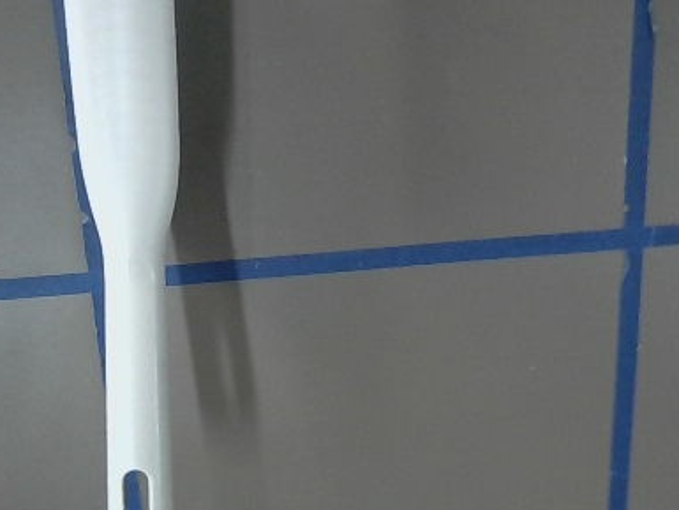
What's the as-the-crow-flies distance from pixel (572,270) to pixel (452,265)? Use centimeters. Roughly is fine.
around 6 cm
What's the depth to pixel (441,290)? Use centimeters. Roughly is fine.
around 38 cm
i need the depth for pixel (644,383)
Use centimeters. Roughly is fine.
around 41 cm
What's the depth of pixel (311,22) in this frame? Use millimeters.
around 343 mm
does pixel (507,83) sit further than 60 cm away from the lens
no
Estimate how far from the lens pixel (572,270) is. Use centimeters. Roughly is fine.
around 39 cm
